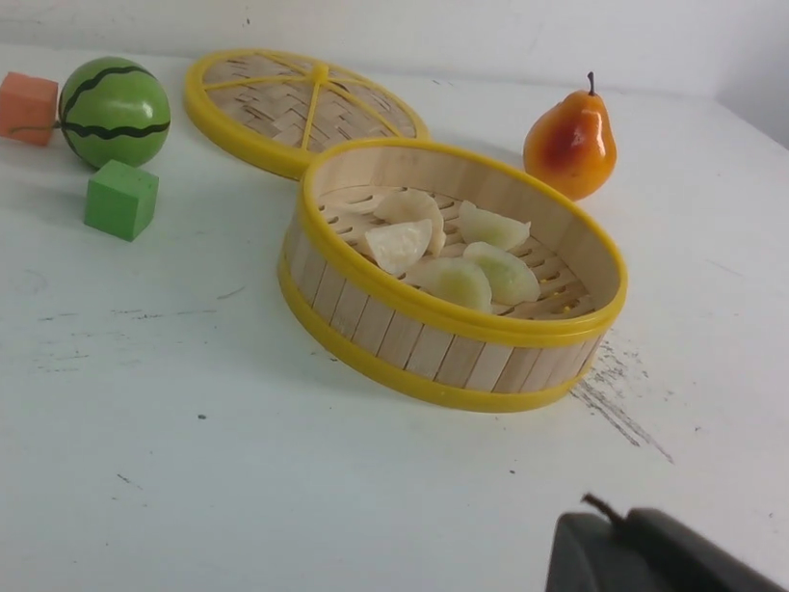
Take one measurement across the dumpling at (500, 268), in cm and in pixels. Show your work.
Physical span ≈ 4.9 cm
Edges: (482, 242), (523, 301)
Span in pixels = √((523 - 482)² + (301 - 242)²) = 72 px
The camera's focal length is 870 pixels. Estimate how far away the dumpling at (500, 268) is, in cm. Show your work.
Distance from the camera = focal length · physical span / span in pixels = 870 · 4.9 / 72 = 59.2 cm
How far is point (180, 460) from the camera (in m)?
0.435
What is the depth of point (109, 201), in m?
0.557
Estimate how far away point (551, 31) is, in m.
0.973
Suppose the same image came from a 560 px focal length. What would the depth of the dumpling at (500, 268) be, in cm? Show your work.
Distance from the camera = focal length · physical span / span in pixels = 560 · 4.9 / 72 = 38.1 cm
